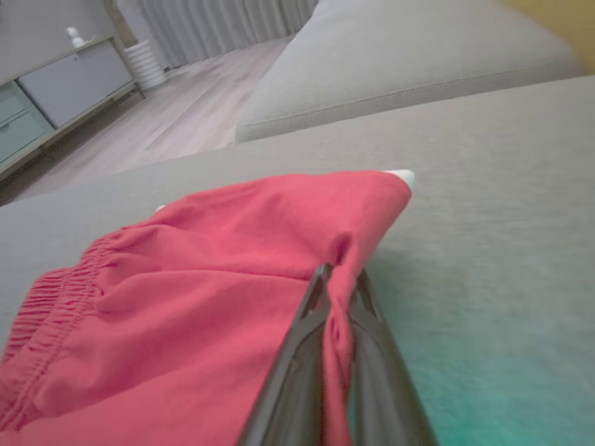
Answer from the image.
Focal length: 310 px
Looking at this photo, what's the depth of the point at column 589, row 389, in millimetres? Around 81 mm
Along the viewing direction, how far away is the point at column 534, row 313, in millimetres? Around 103 mm
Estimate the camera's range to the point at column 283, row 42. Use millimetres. Around 3020 mm
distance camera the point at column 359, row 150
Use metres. Around 0.239 m
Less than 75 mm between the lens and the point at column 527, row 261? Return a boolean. False
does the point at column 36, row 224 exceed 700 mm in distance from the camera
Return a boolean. False
